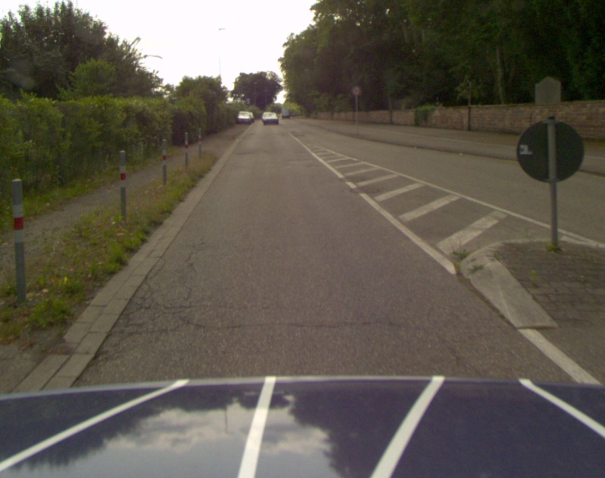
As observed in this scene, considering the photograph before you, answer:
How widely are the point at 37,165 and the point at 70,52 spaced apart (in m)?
18.1

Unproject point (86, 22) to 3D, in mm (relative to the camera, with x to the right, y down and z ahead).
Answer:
(-10845, -10646, 22437)

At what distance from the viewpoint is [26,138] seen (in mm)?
7842

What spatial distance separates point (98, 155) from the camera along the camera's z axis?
36.8ft

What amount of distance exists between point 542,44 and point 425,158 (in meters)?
13.2

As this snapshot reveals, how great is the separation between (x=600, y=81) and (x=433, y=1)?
29.2 feet

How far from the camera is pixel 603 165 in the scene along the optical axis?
1283 cm

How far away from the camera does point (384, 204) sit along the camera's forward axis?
327 inches

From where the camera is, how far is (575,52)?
62.9 ft

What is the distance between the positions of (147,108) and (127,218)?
7909mm

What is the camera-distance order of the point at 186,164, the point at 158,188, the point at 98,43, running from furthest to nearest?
the point at 98,43 → the point at 186,164 → the point at 158,188

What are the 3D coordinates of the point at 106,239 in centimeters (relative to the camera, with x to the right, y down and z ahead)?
(-256, 0, 643)

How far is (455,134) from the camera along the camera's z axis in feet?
88.6

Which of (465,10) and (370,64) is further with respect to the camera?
(370,64)

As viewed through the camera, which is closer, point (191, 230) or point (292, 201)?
point (191, 230)

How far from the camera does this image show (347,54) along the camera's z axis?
164ft

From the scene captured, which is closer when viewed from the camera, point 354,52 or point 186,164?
point 186,164

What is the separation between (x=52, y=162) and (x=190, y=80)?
22303 mm

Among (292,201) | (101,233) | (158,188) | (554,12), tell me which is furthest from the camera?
(554,12)

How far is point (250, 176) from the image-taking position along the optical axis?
12.5 meters

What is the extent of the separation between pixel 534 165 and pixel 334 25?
6115 cm

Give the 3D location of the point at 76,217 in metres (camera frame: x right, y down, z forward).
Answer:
(-3.65, -0.35, 7.83)

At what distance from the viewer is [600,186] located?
10282mm
